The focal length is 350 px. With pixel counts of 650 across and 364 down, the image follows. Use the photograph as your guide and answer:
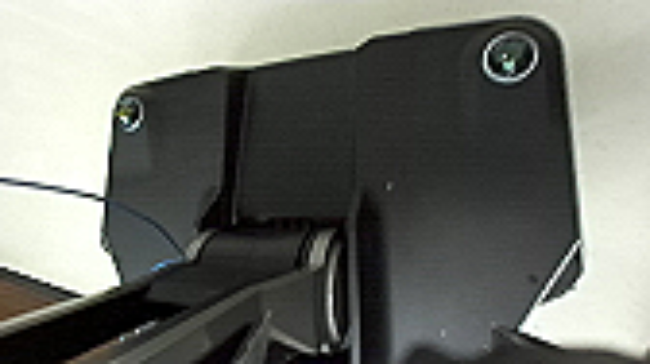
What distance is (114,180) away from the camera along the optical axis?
57.0 centimetres

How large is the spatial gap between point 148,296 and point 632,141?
2.308ft

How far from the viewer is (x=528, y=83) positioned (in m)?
0.373

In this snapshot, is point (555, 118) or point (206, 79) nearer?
point (555, 118)

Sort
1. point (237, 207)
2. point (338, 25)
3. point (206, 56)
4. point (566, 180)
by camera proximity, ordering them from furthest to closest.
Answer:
point (206, 56), point (338, 25), point (237, 207), point (566, 180)

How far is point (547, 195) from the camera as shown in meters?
0.362

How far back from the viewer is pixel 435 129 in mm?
400

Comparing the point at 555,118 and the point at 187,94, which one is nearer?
the point at 555,118

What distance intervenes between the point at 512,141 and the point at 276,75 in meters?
0.343

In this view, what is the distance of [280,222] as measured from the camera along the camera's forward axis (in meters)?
0.482

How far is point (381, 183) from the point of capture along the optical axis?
0.408 m

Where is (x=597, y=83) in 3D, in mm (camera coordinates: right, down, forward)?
(435, -158, 555)

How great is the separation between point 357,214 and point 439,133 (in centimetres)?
13.2

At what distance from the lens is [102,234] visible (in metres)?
0.568

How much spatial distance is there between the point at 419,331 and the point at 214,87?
1.409 ft

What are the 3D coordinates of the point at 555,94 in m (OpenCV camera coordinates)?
(0.241, -0.092, 0.364)

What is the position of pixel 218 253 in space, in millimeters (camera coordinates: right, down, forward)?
(-115, 78, 380)

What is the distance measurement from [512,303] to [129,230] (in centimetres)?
53.7

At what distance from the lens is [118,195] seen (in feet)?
1.851

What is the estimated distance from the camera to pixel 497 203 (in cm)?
37.7

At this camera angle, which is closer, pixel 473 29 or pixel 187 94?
pixel 473 29

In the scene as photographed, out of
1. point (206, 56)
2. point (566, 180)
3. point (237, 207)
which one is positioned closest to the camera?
point (566, 180)

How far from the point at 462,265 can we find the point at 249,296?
0.783 ft
